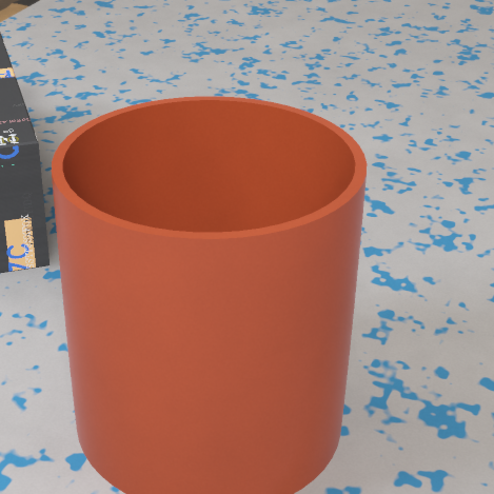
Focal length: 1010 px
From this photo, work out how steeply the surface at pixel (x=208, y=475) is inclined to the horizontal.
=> 89 deg.
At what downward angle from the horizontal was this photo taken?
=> 32 deg.
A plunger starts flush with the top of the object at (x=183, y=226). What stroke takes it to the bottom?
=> 3.8 inches.
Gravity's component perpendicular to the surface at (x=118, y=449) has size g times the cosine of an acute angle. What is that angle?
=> 89 deg.
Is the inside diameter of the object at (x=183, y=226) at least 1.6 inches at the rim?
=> Yes.
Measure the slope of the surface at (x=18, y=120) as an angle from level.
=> 0 deg.
